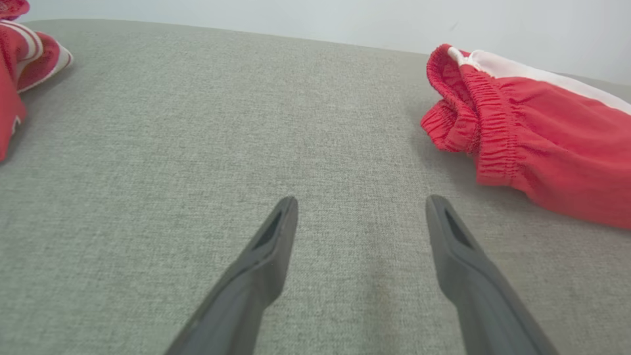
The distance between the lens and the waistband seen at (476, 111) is 183 millimetres.
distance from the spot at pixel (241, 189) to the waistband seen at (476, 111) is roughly 144 millimetres
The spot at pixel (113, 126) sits 218 millimetres from the camera.
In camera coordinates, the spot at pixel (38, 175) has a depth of 186 millimetres.
